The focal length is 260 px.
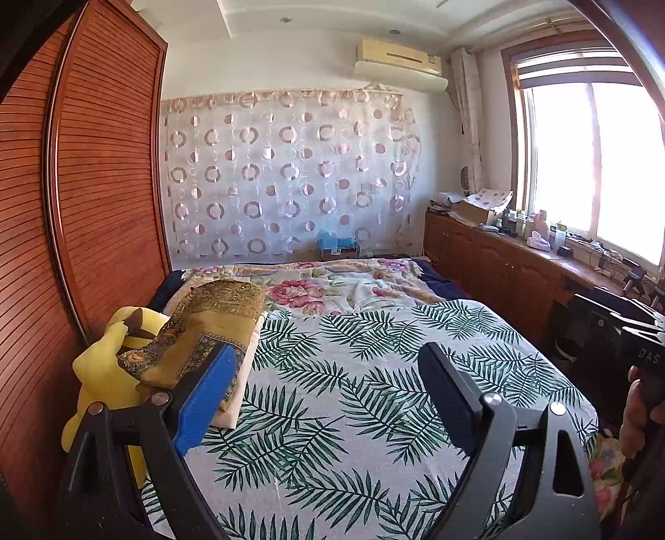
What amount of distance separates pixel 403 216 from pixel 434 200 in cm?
35.6

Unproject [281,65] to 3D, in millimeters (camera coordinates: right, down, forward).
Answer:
(-375, -1785, 1559)

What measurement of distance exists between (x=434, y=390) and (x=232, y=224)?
7.042 feet

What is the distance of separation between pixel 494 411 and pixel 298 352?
15.32 inches

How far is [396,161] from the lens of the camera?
2.006 metres

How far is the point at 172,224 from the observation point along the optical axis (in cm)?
191.1

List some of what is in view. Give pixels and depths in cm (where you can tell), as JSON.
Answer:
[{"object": "palm-leaf sheet", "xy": [366, 374], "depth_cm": 37.8}, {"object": "folded gold patterned cloth", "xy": [212, 320], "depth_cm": 39.8}, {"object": "folded cream cloth", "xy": [243, 374], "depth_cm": 34.9}, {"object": "floral blanket", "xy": [333, 287], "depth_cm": 126.0}, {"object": "yellow plush toy", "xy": [100, 374]}, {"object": "wooden wardrobe", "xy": [92, 187]}]

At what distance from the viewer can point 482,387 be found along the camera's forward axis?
1.067ft

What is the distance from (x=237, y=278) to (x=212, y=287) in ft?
2.770

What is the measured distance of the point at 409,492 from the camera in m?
0.194

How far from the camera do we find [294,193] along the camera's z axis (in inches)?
79.01

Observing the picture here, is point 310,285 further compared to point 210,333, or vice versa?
point 310,285

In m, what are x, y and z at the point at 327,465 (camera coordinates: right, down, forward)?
(0.002, 0.207, 0.235)

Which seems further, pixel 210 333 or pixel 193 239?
pixel 193 239

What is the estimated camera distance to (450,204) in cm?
196.2

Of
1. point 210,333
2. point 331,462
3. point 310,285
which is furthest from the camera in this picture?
point 310,285

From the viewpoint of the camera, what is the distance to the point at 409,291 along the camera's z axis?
1224 mm

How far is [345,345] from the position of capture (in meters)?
0.444
